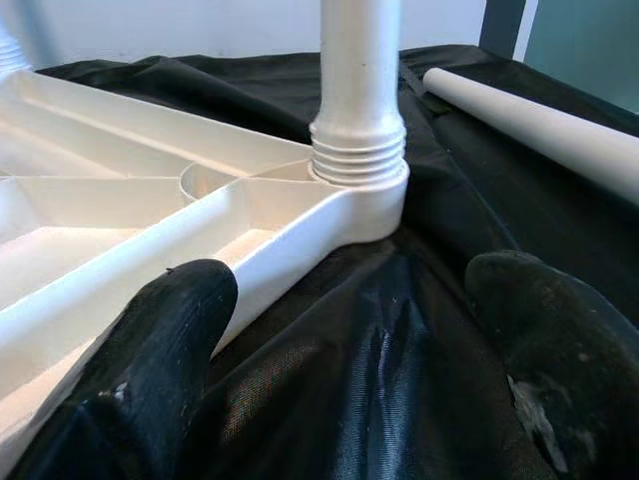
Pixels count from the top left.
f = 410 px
camera to the surface at (223, 26) distance pls
Give it in centimetres. Reply in plain English.
=> It's roughly 59.1 centimeters from the lens.
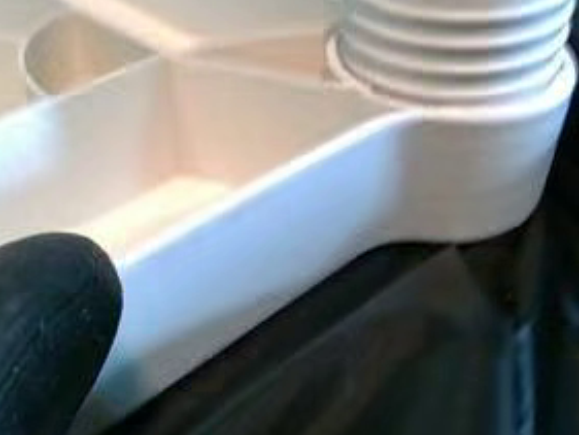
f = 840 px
camera to the surface at (369, 161) distance pls
Give it in centimetres. Reply in plain English.
=> It's roughly 15.2 centimeters from the lens.
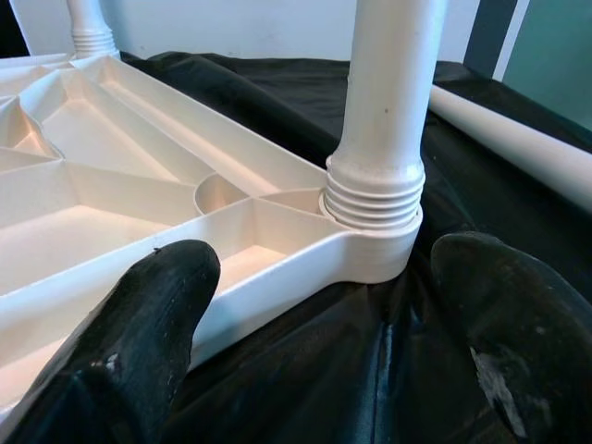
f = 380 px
camera to the surface at (55, 235) distance pls
Give it in centimetres. Reply in plain English.
=> It's roughly 18.9 centimeters from the lens.
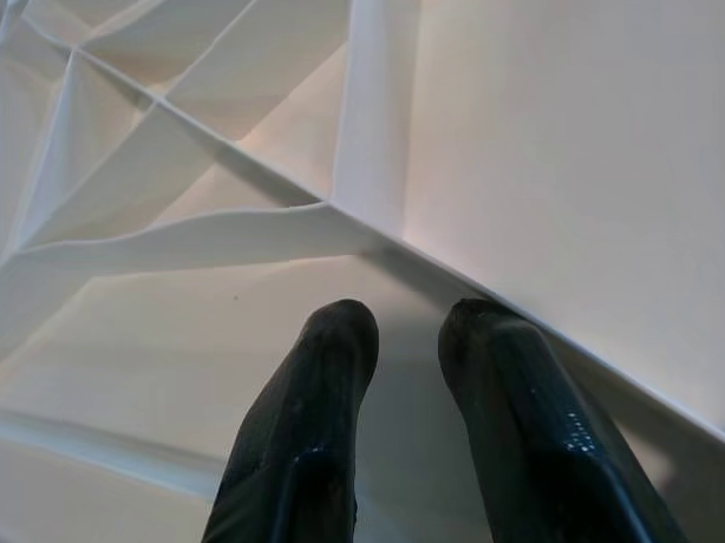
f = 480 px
camera to the surface at (321, 371) distance pls
Give it in centimetres. Reply in plain English.
=> It's roughly 7.2 centimeters from the lens.
